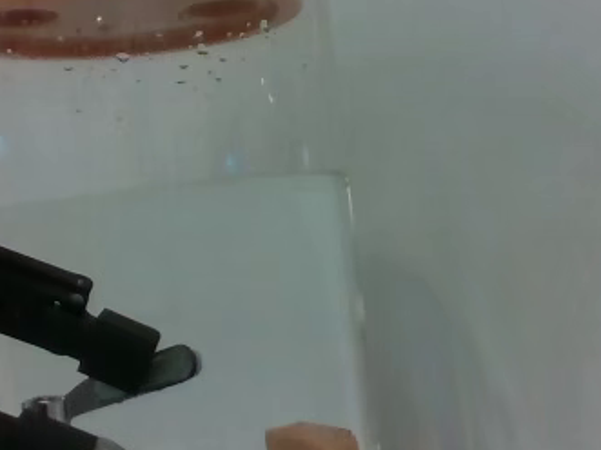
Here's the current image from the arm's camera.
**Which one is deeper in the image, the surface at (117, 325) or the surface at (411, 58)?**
the surface at (411, 58)

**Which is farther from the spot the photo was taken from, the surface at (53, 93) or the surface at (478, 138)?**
the surface at (478, 138)

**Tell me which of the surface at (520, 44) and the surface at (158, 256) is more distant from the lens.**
the surface at (520, 44)

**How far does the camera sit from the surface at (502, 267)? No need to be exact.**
474 mm

